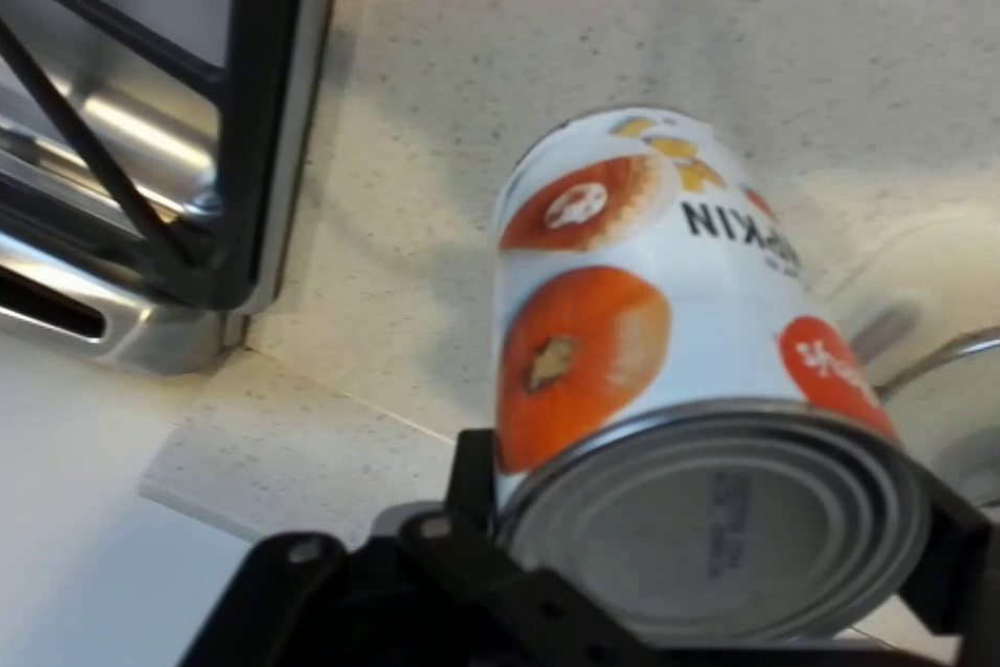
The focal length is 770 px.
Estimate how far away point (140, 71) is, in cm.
36.2
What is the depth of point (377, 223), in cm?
37.1
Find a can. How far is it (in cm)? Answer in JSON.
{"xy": [710, 491], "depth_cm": 12.6}
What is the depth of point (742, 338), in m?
0.123
